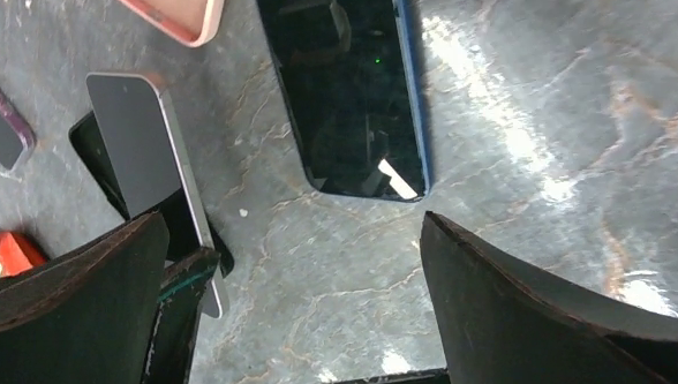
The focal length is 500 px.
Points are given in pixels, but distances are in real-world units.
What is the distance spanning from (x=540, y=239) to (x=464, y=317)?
5.46 inches

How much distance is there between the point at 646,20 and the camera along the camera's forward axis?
0.17 meters

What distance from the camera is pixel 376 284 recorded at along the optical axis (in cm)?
30.6

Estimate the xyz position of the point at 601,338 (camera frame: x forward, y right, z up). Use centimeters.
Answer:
(6.5, 3.2, -1.8)

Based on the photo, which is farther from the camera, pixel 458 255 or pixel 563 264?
pixel 563 264

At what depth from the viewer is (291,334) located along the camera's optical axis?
1.253ft

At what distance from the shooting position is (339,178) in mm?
262

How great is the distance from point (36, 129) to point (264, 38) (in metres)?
0.27

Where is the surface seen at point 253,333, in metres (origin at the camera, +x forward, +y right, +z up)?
(0.408, -0.071, -0.116)

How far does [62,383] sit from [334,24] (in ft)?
0.58

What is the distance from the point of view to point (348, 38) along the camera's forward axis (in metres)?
0.21

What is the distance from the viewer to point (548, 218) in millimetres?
230

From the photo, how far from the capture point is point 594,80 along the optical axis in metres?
0.19

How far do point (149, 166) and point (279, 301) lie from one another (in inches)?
6.04

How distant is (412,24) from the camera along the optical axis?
0.21m

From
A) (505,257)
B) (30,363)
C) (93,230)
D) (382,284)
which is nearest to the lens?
(30,363)

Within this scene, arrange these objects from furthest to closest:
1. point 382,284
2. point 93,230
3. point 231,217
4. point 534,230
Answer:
point 93,230, point 231,217, point 382,284, point 534,230

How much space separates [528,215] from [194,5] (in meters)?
0.19

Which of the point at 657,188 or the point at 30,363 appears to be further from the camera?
the point at 657,188

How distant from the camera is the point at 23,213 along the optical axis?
0.50 m

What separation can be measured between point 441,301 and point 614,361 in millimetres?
70

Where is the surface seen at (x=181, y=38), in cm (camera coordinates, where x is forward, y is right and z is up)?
(25.3, -8.3, 8.1)
